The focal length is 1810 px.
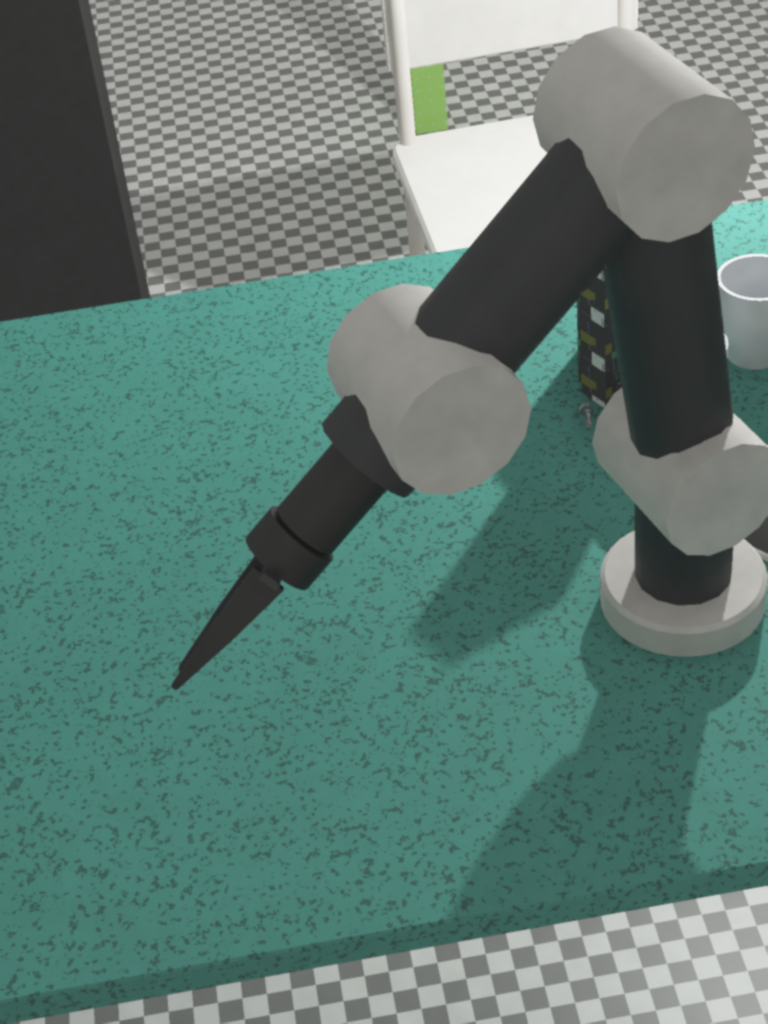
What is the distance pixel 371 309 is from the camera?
1.32m

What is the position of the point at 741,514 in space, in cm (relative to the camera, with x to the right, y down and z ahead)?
(28.8, 0.2, 146.1)

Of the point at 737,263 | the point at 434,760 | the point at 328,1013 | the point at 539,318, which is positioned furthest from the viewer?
the point at 328,1013

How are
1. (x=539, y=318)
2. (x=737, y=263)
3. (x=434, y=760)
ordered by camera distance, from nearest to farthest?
(x=539, y=318) < (x=434, y=760) < (x=737, y=263)

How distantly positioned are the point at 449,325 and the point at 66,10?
4.675ft

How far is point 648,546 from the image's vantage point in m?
1.51

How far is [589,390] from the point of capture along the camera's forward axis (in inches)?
71.28

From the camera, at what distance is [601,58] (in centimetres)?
124.7

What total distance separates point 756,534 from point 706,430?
252 millimetres

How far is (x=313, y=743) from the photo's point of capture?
4.928ft

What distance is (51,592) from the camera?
5.481 ft

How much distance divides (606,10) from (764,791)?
186.3 centimetres

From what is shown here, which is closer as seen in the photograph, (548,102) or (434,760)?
(548,102)

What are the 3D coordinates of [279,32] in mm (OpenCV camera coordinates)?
(-255, -1169, 4423)

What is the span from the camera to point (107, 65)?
14.342ft

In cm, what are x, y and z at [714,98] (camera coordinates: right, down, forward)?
(21.9, -27.3, 119.9)

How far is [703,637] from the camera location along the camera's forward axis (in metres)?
1.52

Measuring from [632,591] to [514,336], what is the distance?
361 mm

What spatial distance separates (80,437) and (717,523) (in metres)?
0.70

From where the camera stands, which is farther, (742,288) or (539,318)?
(742,288)

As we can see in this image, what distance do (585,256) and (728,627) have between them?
408 millimetres

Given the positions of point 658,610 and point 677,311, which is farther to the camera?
point 658,610

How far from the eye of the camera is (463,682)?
60.60 inches
